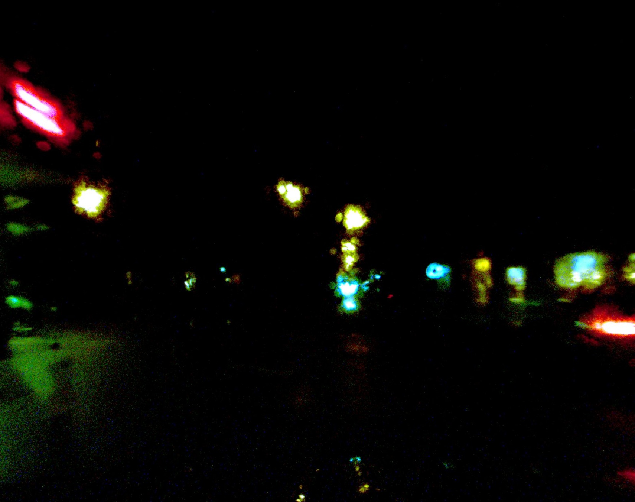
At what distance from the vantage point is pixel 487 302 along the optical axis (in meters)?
22.3

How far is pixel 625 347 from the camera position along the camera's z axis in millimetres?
4544

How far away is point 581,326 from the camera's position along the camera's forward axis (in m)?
5.93

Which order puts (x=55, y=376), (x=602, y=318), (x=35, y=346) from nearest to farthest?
(x=602, y=318), (x=55, y=376), (x=35, y=346)

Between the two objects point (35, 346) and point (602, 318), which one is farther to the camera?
point (35, 346)

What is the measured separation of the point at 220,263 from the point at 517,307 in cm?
2588

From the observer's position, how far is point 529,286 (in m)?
19.9

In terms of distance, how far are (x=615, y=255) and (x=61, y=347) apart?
24.8 metres

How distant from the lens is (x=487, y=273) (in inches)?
888

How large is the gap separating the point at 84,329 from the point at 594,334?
15826mm

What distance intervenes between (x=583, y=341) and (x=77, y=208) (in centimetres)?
5537

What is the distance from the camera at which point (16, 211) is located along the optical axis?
8393 mm

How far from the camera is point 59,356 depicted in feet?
25.0

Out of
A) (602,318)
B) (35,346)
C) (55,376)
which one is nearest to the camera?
(602,318)

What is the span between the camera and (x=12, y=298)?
6650mm

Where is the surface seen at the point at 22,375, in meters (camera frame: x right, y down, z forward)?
(-5.50, 2.33, 6.01)

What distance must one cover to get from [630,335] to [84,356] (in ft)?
33.6

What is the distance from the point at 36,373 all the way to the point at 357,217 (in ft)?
113

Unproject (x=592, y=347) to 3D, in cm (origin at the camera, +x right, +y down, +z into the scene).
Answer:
(425, 151, 514)

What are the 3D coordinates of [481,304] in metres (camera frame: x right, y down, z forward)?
(12.07, 4.06, 24.75)

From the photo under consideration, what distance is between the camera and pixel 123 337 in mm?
10876

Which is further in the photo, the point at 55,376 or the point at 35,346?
the point at 35,346
